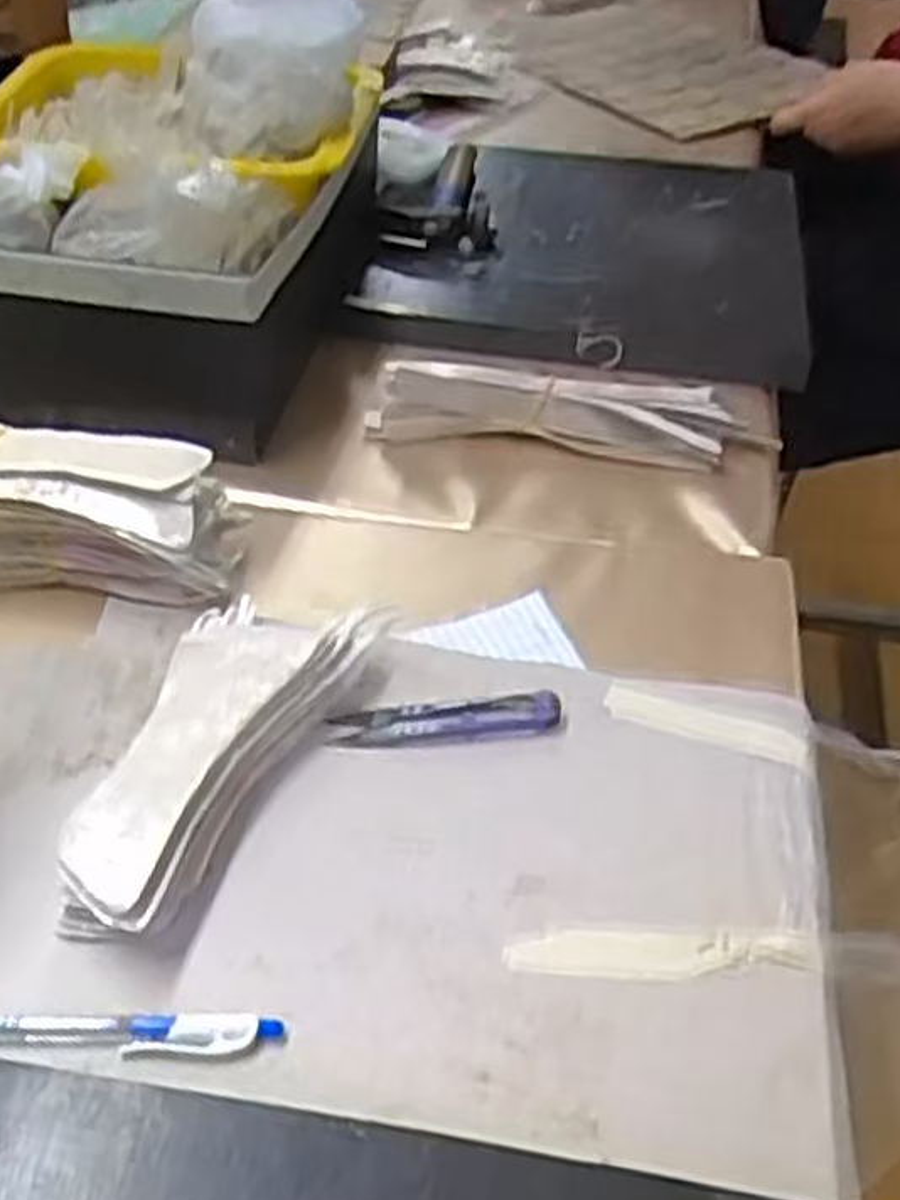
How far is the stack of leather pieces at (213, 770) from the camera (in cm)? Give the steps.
Edge pixels: (351, 612), (94, 941)
Real span parallel to the image plane ≈ 17.5 cm
Span in the image = sqrt((351 - 94)^2 + (941 - 612)^2) = 417 px
Focal length ≈ 1260 px
Depth = focal length * real span / span in the image = 1260 * 17.5 / 417 = 52.9 cm
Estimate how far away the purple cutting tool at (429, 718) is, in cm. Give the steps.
Edge pixels: (325, 736), (562, 709)
Real span parallel to the image plane ≈ 10.5 cm
Span in the image = sqrt((562 - 325)^2 + (736 - 709)^2) = 239 px
Depth = focal length * real span / span in the image = 1260 * 10.5 / 239 = 55.4 cm
